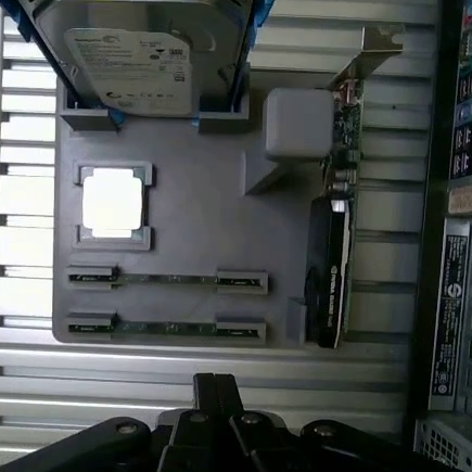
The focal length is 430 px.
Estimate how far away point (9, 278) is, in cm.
33.1
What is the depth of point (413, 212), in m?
0.322
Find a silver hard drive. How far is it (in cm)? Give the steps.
Location: (158, 59)
Endpoints: (54, 58), (243, 58)
Size in the image = 243 − 54 = 189 px
Actual size ≈ 10.0 cm
Distance from the camera = focal length × actual size / size in the image = 430 × 10.0 / 189 = 22.8 cm
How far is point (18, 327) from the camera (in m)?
0.333
